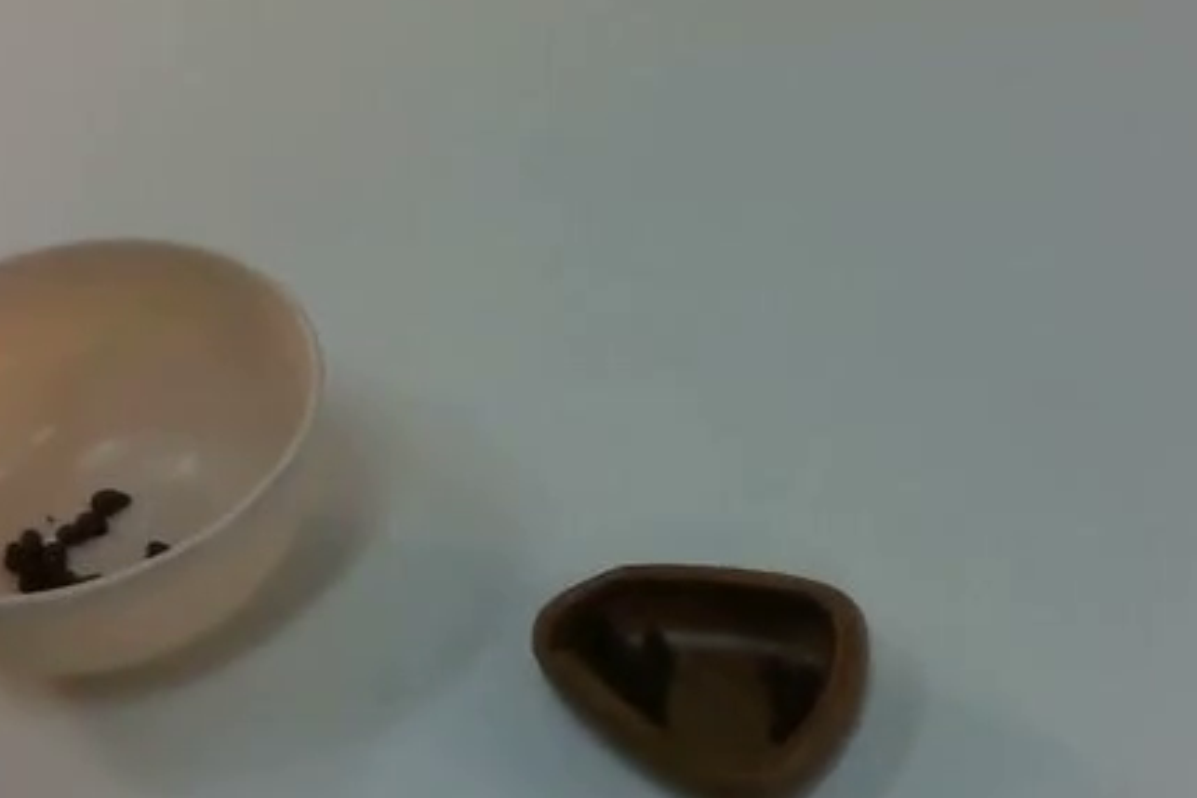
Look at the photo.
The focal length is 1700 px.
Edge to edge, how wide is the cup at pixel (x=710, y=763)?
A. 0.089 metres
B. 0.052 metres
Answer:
A
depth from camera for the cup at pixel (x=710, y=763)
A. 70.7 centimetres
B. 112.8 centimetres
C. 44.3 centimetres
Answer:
C
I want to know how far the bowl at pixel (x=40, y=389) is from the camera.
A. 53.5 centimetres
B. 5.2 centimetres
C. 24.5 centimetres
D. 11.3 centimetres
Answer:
A
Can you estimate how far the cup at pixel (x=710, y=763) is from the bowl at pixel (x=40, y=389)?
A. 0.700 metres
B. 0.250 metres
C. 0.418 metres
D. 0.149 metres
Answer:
B
